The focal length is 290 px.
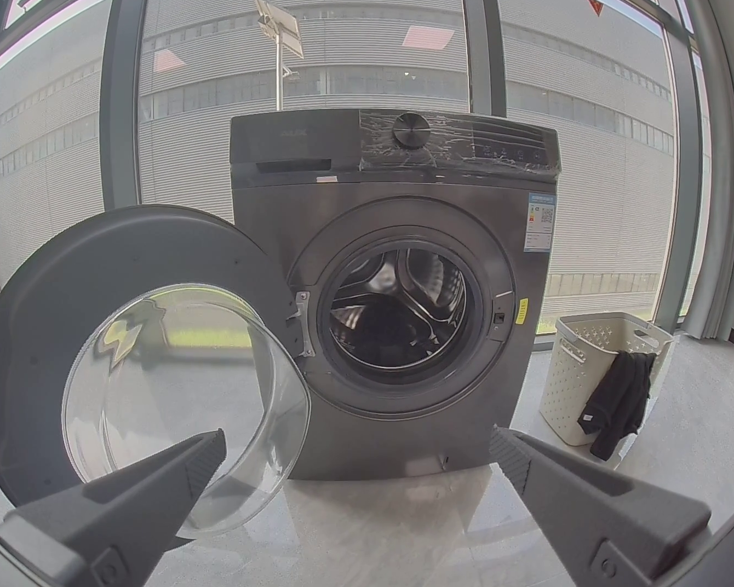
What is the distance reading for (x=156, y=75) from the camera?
2.721 ft

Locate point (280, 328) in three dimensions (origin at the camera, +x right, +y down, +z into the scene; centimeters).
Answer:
(-13.5, 5.6, 43.3)

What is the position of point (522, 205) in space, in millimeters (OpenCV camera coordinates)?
(285, -160, 475)

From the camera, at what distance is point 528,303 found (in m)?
0.540

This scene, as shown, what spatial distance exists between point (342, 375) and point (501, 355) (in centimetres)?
33.9

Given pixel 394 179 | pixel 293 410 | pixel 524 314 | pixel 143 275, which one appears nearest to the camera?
pixel 143 275

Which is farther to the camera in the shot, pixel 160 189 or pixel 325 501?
pixel 160 189

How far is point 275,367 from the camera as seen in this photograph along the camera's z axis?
1.147 ft

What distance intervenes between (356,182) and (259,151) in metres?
0.163

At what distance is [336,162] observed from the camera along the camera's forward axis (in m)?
0.422

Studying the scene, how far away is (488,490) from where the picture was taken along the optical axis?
2.074 feet

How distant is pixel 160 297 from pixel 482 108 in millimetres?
1174

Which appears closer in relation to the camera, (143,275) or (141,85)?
(143,275)

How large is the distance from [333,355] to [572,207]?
4.310 ft

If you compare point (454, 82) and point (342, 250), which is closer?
point (342, 250)

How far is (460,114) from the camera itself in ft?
1.388

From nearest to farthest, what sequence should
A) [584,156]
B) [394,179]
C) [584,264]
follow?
[394,179] < [584,156] < [584,264]

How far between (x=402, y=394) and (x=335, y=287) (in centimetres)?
27.5

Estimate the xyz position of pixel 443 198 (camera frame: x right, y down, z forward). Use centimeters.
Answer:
(12.9, -15.9, 45.9)

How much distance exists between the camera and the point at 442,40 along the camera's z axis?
88.6 centimetres

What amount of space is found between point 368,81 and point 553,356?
1176 mm

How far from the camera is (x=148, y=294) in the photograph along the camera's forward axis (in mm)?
241

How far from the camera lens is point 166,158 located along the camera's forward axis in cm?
95.2
